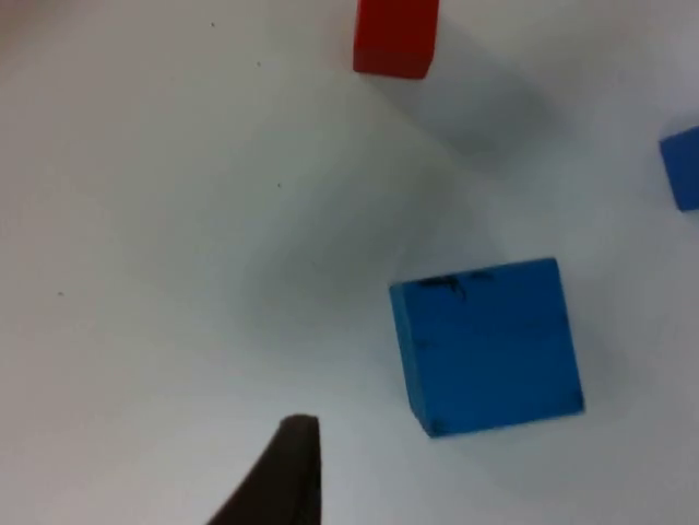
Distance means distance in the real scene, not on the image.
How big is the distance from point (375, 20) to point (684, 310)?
16.0 cm

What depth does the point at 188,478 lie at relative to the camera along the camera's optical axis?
250 millimetres

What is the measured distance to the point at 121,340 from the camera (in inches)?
9.88

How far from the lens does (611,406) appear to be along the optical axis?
0.845 ft

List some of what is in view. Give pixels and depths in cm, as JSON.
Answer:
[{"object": "small red cube", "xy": [395, 37], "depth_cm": 23.2}, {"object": "big blue cube", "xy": [488, 345], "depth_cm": 20.7}, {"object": "small blue cube", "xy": [683, 166], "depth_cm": 24.9}]

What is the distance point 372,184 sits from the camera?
0.258 metres

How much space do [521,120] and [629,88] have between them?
0.045 metres

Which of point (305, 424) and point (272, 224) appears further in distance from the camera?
point (272, 224)

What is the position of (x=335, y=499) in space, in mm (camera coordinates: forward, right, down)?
(251, -5, 82)

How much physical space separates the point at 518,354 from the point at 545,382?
0.012 m

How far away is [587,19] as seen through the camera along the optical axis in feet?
0.868

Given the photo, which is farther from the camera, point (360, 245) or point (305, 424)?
point (360, 245)

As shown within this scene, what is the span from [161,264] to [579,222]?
0.531 ft

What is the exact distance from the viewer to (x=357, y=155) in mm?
258

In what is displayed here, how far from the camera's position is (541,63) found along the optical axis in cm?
26.3

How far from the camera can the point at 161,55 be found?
0.257m

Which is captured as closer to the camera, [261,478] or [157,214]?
[261,478]

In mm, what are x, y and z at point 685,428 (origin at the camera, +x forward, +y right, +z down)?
(258, 130, 57)
